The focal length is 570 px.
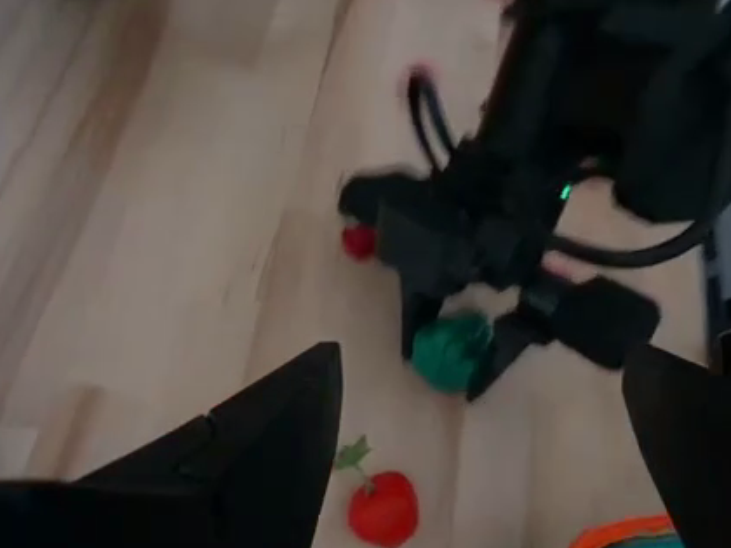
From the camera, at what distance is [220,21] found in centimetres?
44.7

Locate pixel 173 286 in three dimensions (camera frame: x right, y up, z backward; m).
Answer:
(-0.115, -0.007, -0.358)

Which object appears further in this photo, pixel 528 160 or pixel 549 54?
pixel 528 160

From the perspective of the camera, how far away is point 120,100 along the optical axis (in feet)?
1.321

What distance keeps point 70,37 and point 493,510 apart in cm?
42.5

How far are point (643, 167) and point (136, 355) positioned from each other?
0.285 meters

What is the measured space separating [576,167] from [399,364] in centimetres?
17.1

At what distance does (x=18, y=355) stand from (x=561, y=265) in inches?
13.90

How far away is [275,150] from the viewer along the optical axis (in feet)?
1.342

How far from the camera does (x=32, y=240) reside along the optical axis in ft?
1.160

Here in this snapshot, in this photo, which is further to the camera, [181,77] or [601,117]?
[181,77]

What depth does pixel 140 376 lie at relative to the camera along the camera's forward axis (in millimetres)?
335

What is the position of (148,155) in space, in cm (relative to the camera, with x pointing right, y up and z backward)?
(-14.1, 7.8, -38.9)

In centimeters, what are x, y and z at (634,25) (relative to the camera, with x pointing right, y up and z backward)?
(10.0, 9.3, -19.8)

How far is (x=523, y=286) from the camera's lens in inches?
10.81

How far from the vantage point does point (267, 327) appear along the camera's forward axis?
1.173 feet

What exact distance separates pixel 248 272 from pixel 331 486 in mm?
141

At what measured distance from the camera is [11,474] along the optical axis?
307 millimetres

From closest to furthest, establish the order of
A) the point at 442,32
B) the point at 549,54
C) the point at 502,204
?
the point at 549,54, the point at 502,204, the point at 442,32

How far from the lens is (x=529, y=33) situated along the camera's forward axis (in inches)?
9.28

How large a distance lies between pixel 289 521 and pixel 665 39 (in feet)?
0.641

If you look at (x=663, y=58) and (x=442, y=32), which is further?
(x=442, y=32)

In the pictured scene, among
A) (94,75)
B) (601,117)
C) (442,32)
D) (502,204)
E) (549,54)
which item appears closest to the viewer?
(601,117)
